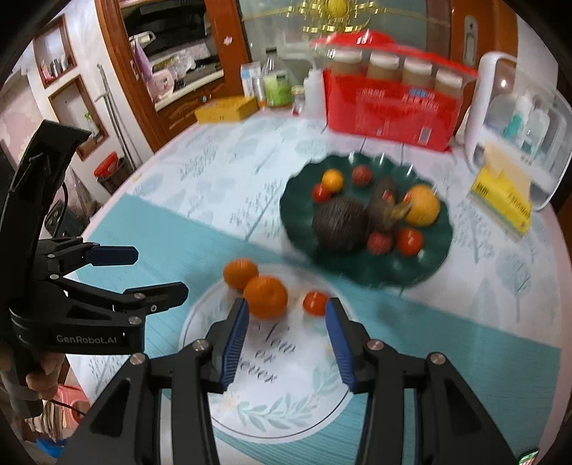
<question>the leaf wreath at pixel (271, 400) vs the yellow-orange citrus at pixel (423, 205), which is further away
Use a full sentence.</question>
<answer>Comparing the leaf wreath at pixel (271, 400) with the yellow-orange citrus at pixel (423, 205), the object at greater depth is the yellow-orange citrus.</answer>
<question>Tell me how far into the scene the spot at (340, 338) sits, measured from the camera. Answer in centimeters. Roughly is fine. Use a full sentence.</question>
<answer>The camera is separated from the spot at (340, 338) by 9 cm.</answer>
<question>For the flat yellow tin at pixel (225, 109) and the spot at (310, 208), how much farther from the camera is the first? Answer in centimeters. Roughly is fine. Use a full sentence.</question>
<answer>The distance from the camera to the flat yellow tin at pixel (225, 109) minus the distance to the spot at (310, 208) comes out to 22 cm.</answer>
<question>Distance of the dark rough avocado at pixel (339, 225) from camera < 50 cm? Write 1 for yes and 0 for no.</question>
<answer>1</answer>
